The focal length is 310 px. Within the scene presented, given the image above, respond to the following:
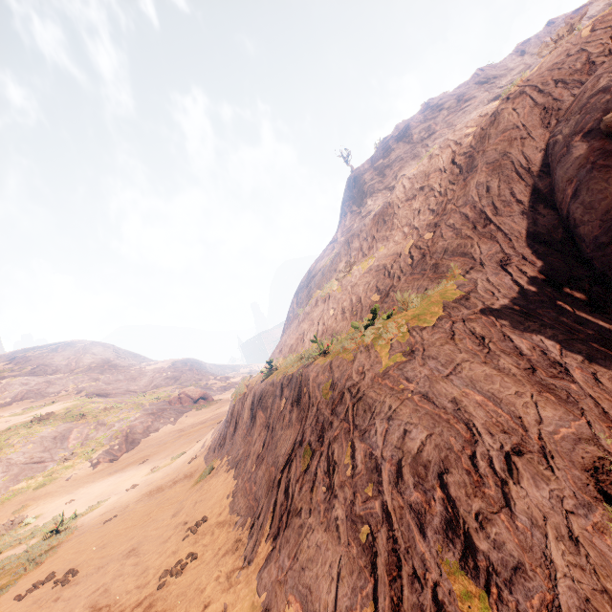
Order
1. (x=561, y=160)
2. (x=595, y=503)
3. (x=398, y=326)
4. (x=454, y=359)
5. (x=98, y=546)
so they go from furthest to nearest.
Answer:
1. (x=98, y=546)
2. (x=561, y=160)
3. (x=398, y=326)
4. (x=454, y=359)
5. (x=595, y=503)

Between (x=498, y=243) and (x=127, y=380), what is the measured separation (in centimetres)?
6081

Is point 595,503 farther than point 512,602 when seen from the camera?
Yes

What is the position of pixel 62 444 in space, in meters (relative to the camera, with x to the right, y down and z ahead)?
(-21.11, 11.99, 26.55)

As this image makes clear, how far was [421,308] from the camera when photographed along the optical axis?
605 cm

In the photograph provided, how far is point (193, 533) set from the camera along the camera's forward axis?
6715mm

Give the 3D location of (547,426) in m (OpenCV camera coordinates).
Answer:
(2.82, 1.40, 3.58)

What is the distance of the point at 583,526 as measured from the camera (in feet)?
9.14

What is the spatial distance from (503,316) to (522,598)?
4.02 meters

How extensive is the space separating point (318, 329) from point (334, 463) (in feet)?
24.3

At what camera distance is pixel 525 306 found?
5609mm

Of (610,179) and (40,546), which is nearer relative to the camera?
(610,179)

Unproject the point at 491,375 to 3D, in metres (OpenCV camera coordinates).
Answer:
(2.58, 0.97, 4.27)

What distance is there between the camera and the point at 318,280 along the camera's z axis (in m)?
20.2

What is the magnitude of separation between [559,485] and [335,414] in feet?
9.56

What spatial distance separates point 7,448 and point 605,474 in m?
36.5

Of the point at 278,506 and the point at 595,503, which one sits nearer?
the point at 595,503

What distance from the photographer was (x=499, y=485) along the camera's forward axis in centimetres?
312

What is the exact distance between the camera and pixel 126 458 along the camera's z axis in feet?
77.3

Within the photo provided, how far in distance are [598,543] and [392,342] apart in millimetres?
3314

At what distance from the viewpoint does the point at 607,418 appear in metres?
3.65

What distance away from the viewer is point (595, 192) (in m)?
5.94

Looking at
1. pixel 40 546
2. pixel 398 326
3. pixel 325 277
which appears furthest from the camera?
pixel 325 277
